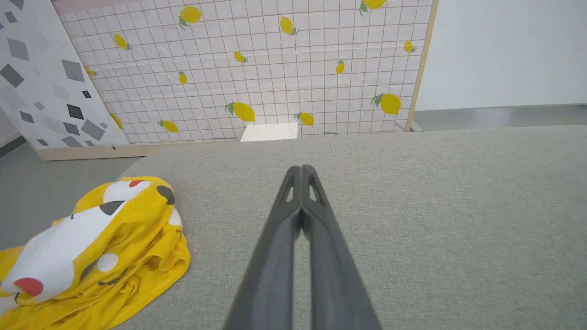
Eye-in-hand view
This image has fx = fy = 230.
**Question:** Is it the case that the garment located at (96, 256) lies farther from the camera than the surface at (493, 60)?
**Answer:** Nope.

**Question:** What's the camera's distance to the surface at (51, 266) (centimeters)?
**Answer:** 17.0 cm, roughly.

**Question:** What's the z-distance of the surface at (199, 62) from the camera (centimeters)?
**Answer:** Estimated at 81.8 cm.

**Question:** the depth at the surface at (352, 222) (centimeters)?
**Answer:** Close to 25.7 cm.

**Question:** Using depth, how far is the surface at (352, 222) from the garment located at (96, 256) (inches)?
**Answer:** Straight line: 9.9 in.

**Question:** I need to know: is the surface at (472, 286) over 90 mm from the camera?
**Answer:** Yep.

